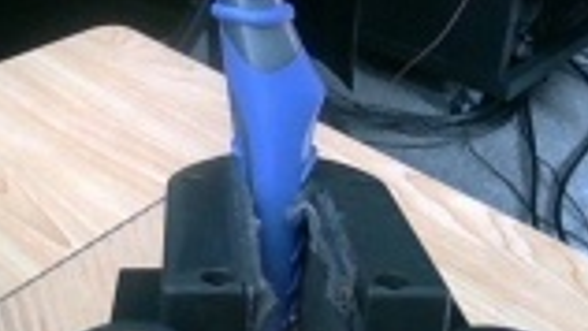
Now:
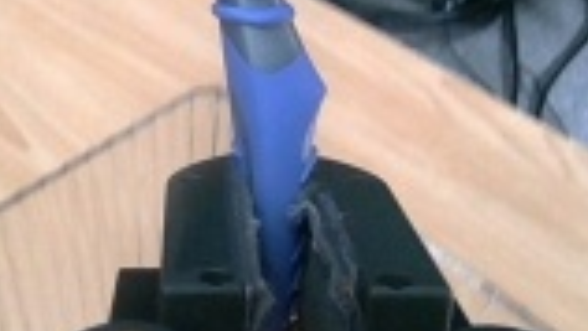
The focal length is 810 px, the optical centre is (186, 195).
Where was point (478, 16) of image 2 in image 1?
[495, 116]
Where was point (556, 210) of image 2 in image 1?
[494, 273]
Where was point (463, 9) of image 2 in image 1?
[480, 110]
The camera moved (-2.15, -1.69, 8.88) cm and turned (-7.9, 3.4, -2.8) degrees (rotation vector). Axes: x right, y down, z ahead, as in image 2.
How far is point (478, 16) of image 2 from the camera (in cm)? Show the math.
Same point in image 1: (495, 116)
Lens distortion: small
Without the rotation = (495, 116) rotated by (7.9, -3.4, 2.8) degrees = (453, 18)
Shift in x = 453 − 478 = -25 px
Pixels from centre = 453 − 186 = 267 px
Depth = (focal length × move right − pixels from centre × move ahead) / shift = (810 × (-2.15) − 267 × 8.88) / (-25) = (-1741.5 − 2370.96) / (-25) = -4112.46 / (-25) = 164.5 cm
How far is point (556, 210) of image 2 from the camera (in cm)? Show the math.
Same point in image 1: (494, 273)
Lens distortion: small
Without the rotation = (494, 273) rotated by (7.9, -3.4, 2.8) degrees = (437, 174)
Shift in x = 437 − 556 = -119 px
Pixels from centre = 437 − 186 = 251 px
Depth = (focal length × move right − pixels from centre × move ahead) / shift = (810 × (-2.15) − 251 × 8.88) / (-119) = (-1741.5 − 2228.88) / (-119) = -3970.38 / (-119) = 33.4 cm
